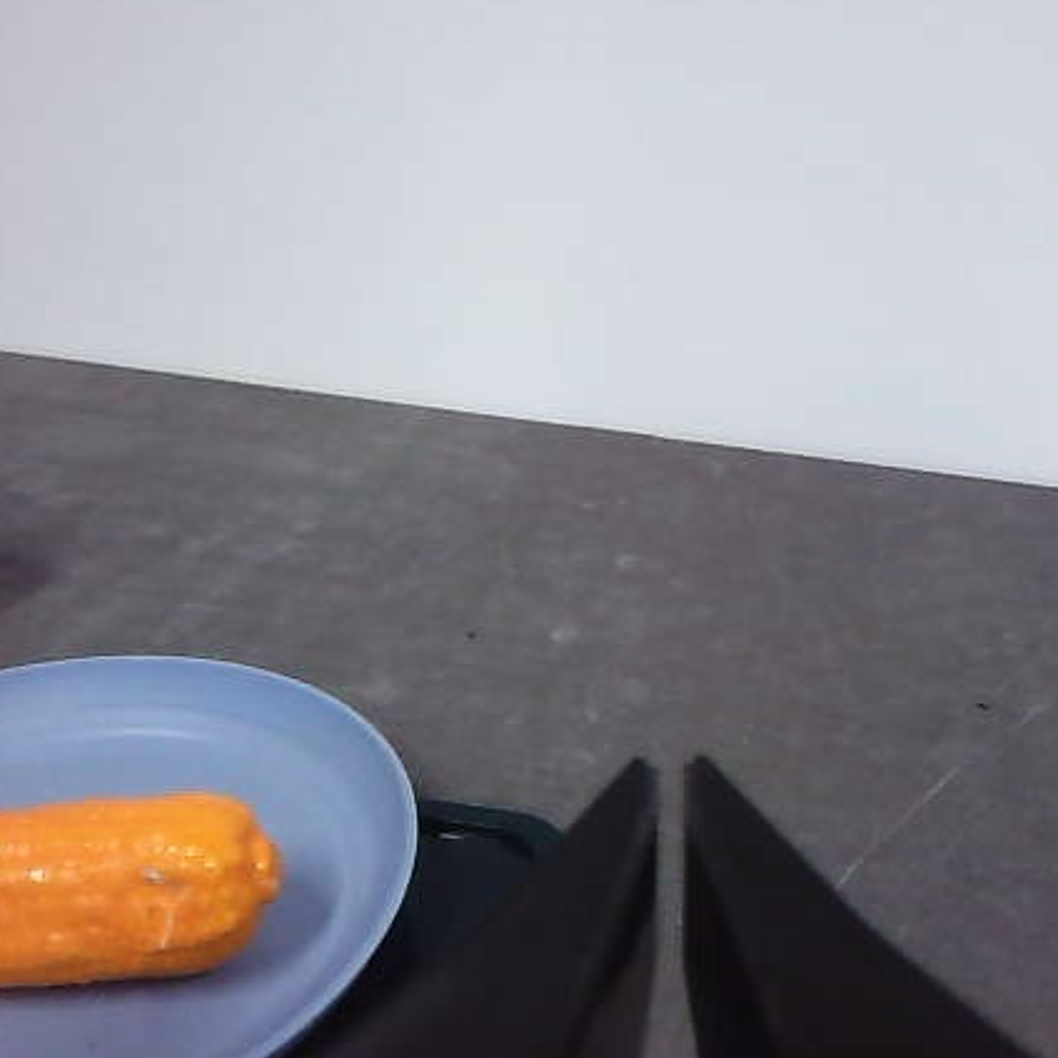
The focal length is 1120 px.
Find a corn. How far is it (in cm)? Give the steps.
Position in the image: (46, 892)
Edge pixels: (57, 803), (68, 983)
Size in the image = sqrt((68 - 57)^2 + (983 - 803)^2) = 180 px
Real size: about 4.5 cm
Distance from the camera = focal length * real size / size in the image = 1120 * 4.5 / 180 = 28.0 cm
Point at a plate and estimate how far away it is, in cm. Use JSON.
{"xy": [220, 737], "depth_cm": 39.0}
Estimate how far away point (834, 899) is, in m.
0.089
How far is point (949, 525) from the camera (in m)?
0.674
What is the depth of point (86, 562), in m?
0.528
